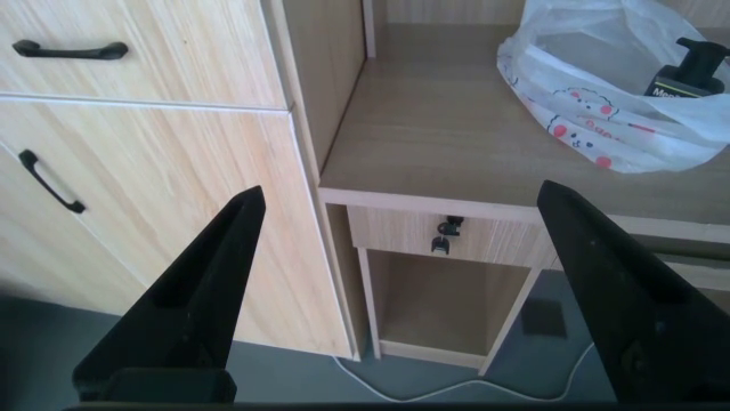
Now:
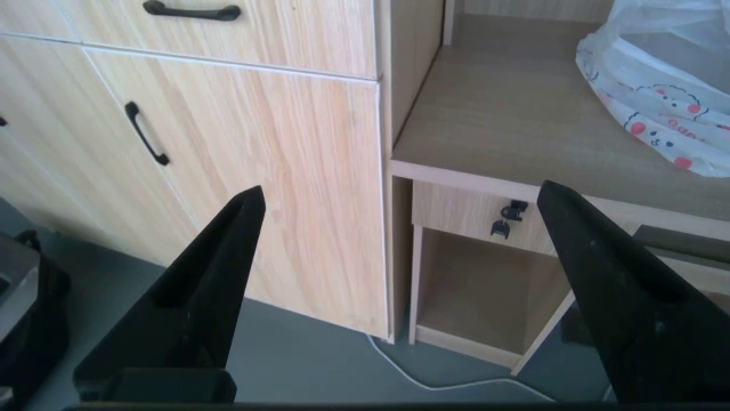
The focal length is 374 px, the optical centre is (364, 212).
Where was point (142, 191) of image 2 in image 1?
[62, 240]
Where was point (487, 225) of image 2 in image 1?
[427, 242]
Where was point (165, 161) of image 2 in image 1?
[80, 208]
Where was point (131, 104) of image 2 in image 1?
[27, 152]
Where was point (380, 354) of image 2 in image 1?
[348, 374]
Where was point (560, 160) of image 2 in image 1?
[489, 170]
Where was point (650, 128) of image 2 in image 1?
[570, 130]
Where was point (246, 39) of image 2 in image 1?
[141, 77]
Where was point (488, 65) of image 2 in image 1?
[414, 76]
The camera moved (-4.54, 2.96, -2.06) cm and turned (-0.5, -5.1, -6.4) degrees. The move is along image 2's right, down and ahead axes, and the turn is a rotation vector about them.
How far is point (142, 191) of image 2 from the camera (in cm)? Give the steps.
In image 1: (62, 240)
Lens distortion: small
Corrected for the turn = (62, 240) rotated by (0.5, 5.1, 6.4) degrees = (112, 205)
Disparity in x = 112 - 142 = -30 px
Pixels from centre = 112 - 364 = -252 px
Depth = (focal length * move right - pixels from centre * move ahead) / disparity = (374 * (-4.54) - (-252) * (-2.06)) / (-30) = (-1697.96 - 519.12) / (-30) = -2217.08 / (-30) = 73.9 cm
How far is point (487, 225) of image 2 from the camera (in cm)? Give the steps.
In image 1: (427, 242)
Lens distortion: small
Corrected for the turn = (427, 242) rotated by (0.5, 5.1, 6.4) degrees = (458, 248)
Disparity in x = 458 - 487 = -29 px
Pixels from centre = 458 - 364 = 94 px
Depth = (focal length * move right - pixels from centre * move ahead) / disparity = (374 * (-4.54) - 94 * (-2.06)) / (-29) = (-1697.96 - (-193.64)) / (-29) = -1504.32 / (-29) = 51.9 cm
